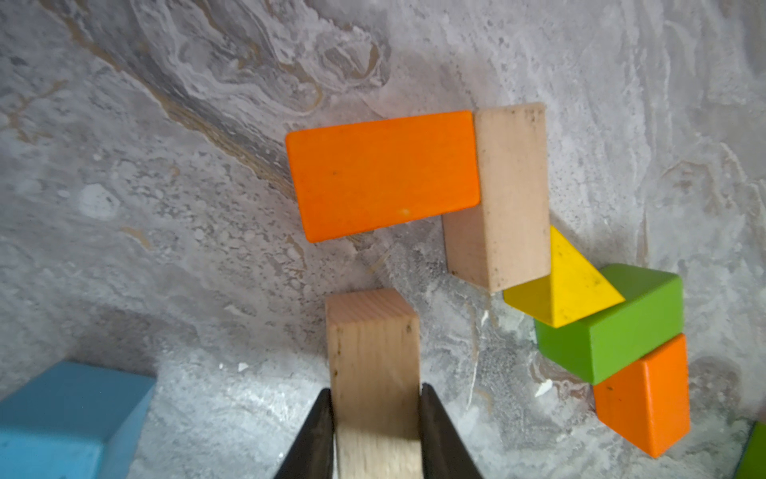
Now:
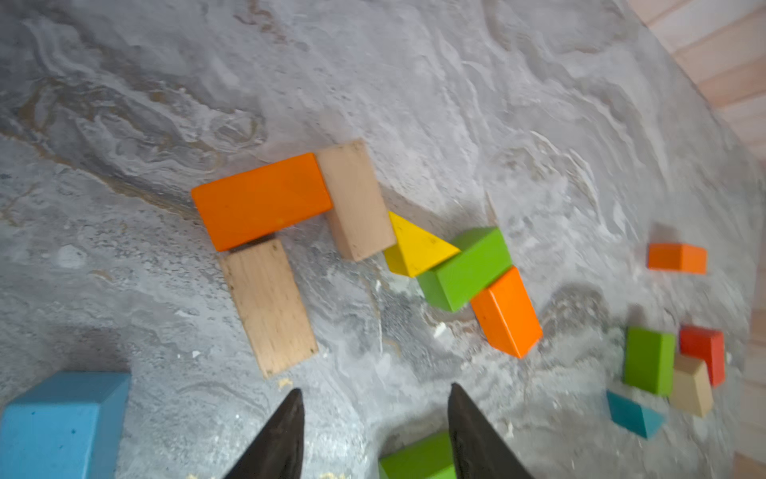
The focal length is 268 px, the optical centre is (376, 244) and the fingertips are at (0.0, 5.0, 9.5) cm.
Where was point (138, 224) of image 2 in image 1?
[195, 173]
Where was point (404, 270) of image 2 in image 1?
[546, 314]
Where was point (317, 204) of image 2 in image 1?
[461, 197]
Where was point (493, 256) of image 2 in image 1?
[663, 317]
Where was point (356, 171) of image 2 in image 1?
[525, 154]
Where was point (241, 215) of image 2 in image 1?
[352, 191]
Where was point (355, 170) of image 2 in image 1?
[525, 153]
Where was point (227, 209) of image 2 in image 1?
[333, 177]
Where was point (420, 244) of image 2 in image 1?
[579, 282]
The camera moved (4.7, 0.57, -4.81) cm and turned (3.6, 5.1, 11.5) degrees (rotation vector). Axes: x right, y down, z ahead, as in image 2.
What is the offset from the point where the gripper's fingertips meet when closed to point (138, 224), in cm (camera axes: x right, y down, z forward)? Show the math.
Match in image 1: (195, 173)
Lens distortion: small
Without the rotation = (195, 173) rotated by (-3.6, -5.1, -11.5) degrees = (151, 228)
Parallax in x = 151 - 138 = 13 px
Pixels from centre = 151 - 376 = -225 px
Depth = (focal length · move right - pixels from centre · move ahead) / parallax = (268 · 4.7 - (-225) · (-4.81)) / 13 = (1259.6 - 1082.25) / 13 = 177.35 / 13 = 13.6 cm
Right of the camera = (x - centre x) · depth / focal length = (138 - 376) · 13.6 / 268 = -12.1 cm
Down from the camera = (y - centre y) · depth / focal length = (224 - 244) · 13.6 / 268 = -1.0 cm
Offset = (right, down, depth) - fingertips = (-12.1, -1.0, 13.6) - (0.0, 5.0, 9.5) = (-12.1, -6.0, 4.1) cm
If I closed now, would that point be between the fingertips? no
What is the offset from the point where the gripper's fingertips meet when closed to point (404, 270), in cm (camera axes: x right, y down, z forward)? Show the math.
Match in image 1: (546, 314)
Lens distortion: small
Without the rotation = (546, 314) rotated by (-3.6, -5.1, -11.5) degrees = (528, 296)
Parallax in x = 528 - 404 = 124 px
Pixels from centre = 528 - 376 = 152 px
Depth = (focal length · move right - pixels from centre · move ahead) / parallax = (268 · 4.7 - 152 · (-4.81)) / 124 = (1259.6 - (-731.12)) / 124 = 1990.72 / 124 = 16.1 cm
Right of the camera ≈ 1.7 cm
Down from the camera ≈ 1.4 cm
Offset = (right, down, depth) - fingertips = (1.7, 1.4, 16.1) - (0.0, 5.0, 9.5) = (1.7, -3.6, 6.6) cm
If I closed now, would that point be between the fingertips? no
